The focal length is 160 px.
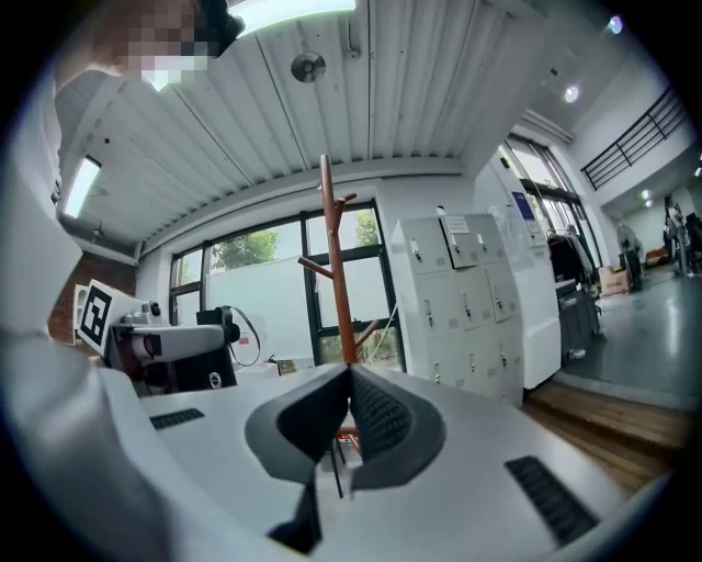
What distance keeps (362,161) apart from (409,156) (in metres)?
0.619

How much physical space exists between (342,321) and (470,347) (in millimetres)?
1142

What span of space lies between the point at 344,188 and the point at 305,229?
711mm

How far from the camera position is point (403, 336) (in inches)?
66.69

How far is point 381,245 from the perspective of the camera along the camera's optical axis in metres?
1.943

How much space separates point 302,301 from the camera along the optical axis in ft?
6.150

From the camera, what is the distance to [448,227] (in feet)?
3.734

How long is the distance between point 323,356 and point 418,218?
5.619 ft

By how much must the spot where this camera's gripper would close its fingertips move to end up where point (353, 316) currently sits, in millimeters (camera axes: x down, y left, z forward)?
(362, -26, 1745)

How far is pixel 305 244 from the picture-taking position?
6.538 feet

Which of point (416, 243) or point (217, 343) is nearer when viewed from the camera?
point (217, 343)

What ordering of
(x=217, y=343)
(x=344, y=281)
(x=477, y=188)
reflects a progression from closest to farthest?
(x=217, y=343) < (x=344, y=281) < (x=477, y=188)

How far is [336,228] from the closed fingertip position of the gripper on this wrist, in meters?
0.344

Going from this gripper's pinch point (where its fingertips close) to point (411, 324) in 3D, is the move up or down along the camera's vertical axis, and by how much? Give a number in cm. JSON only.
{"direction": "down", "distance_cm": 30.6}

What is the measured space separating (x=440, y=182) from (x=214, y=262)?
3387 mm

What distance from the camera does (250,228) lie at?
6.930ft

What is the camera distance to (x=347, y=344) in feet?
1.203

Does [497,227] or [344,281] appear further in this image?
[497,227]

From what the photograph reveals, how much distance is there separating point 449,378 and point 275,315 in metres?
1.846

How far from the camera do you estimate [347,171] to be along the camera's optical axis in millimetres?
1729

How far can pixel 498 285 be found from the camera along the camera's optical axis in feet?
3.473

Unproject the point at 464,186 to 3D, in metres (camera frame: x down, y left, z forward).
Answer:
(-1.265, -1.509, 1.799)

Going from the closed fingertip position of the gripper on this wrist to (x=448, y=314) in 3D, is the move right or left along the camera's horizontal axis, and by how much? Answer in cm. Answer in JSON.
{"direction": "right", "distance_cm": 67.5}

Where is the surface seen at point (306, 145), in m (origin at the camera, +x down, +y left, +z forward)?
(-1.419, 0.479, 1.430)

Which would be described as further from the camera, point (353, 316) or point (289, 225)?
point (289, 225)

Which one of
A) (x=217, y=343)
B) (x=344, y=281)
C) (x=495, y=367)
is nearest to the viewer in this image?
(x=217, y=343)

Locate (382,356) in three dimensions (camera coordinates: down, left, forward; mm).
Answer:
(892, -354, 1826)
